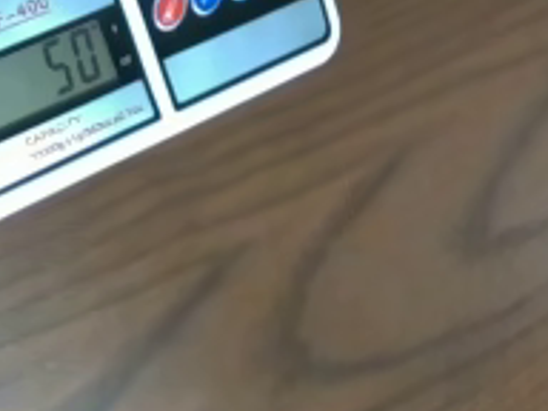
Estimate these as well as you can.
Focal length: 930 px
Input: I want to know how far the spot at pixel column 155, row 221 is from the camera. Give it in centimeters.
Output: ~30.4 centimeters
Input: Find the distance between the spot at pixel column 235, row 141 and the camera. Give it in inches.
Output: ~12.7 inches
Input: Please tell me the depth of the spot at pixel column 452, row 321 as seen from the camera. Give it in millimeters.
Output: ~373 millimeters
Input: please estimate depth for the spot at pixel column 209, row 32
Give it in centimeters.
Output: ~29.7 centimeters
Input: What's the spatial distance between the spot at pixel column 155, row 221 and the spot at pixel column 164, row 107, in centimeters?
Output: ~3.9 centimeters
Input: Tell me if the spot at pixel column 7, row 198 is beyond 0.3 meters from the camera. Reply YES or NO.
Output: NO
